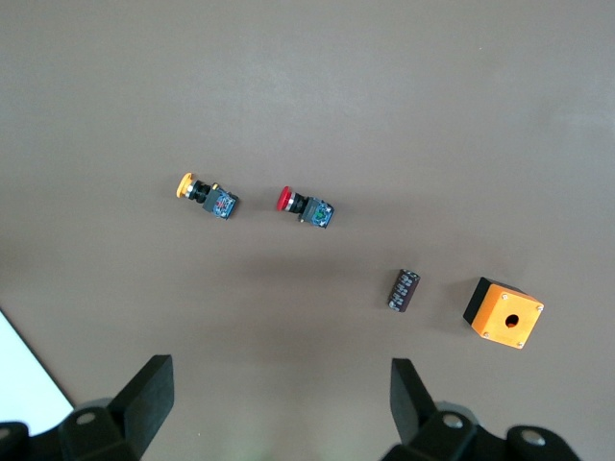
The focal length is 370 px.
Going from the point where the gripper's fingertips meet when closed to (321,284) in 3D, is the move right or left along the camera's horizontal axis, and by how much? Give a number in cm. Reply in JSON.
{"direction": "right", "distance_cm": 2.9}

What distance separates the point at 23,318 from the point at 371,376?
57.0 centimetres

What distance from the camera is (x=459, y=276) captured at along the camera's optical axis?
595 mm

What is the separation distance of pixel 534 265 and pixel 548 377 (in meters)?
0.216

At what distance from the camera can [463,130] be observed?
541mm

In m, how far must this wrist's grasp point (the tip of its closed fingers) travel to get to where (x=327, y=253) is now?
0.415

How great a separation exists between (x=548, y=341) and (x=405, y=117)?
45.3 cm

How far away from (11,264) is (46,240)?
0.229 feet

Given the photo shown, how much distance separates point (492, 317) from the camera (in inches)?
21.45

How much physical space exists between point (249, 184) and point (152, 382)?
43.6cm

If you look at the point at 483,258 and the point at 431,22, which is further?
the point at 483,258

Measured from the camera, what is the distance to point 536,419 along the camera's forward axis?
666mm

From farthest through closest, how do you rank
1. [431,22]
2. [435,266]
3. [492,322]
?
[435,266] > [492,322] > [431,22]

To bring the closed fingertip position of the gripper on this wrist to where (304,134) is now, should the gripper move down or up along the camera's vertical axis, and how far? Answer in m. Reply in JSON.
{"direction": "up", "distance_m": 0.199}

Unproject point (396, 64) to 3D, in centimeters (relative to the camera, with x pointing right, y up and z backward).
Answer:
(12.1, 23.3, -51.6)

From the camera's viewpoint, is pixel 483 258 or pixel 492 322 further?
pixel 483 258

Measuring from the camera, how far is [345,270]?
0.585m

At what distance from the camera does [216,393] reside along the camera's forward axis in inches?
24.71

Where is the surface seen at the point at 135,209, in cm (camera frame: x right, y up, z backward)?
(-25.9, 3.3, -54.9)

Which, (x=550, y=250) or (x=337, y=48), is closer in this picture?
(x=337, y=48)

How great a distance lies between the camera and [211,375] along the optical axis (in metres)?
0.619

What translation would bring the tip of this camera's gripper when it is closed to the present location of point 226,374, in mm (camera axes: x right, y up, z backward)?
(-129, -178, -455)

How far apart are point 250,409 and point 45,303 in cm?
37.3

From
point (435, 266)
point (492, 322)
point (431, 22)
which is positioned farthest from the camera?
point (435, 266)

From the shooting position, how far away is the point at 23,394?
0.594 metres

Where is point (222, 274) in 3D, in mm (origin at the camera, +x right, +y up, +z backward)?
(-136, -66, -578)

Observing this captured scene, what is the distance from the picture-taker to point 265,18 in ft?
1.626
